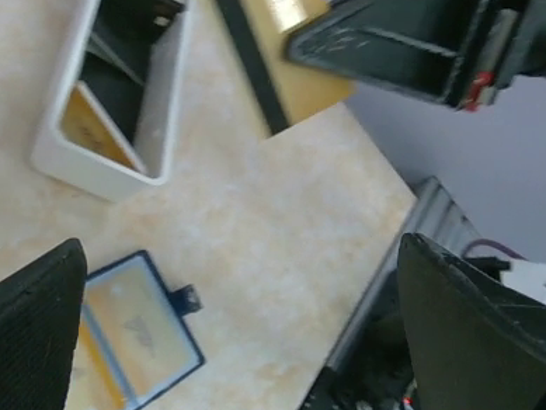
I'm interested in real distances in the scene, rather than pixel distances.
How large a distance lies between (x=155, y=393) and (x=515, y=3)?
1.131ft

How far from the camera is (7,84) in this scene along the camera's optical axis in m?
0.474

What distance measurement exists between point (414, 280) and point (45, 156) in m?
0.367

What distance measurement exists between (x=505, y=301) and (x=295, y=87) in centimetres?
19.4

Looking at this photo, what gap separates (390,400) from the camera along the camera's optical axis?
60.3cm

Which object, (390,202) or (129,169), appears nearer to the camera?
(129,169)

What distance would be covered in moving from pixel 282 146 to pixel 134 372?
1.061 ft

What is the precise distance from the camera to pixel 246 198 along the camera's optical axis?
1.988ft

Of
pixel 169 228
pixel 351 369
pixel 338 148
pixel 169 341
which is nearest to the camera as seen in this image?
pixel 169 341

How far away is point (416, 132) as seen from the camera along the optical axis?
853mm

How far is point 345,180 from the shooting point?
0.733m

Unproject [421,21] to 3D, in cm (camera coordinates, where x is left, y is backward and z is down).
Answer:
(-6.9, -28.1, -8.5)

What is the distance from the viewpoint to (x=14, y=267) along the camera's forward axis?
16.54 inches

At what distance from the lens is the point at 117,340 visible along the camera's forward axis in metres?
0.439

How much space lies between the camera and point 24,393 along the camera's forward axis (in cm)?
10.4

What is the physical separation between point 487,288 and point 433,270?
1.5cm

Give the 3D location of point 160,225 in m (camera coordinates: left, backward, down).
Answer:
(0.097, -0.522, 0.017)

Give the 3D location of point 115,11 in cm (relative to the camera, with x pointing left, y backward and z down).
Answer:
(14.9, -55.7, -18.2)

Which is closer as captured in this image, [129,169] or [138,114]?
[129,169]

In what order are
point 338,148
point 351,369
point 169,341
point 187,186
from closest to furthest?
point 169,341 → point 187,186 → point 351,369 → point 338,148

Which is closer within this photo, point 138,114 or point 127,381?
point 127,381

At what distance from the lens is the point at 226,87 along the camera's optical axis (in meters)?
0.657

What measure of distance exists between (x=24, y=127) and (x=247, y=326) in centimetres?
25.2
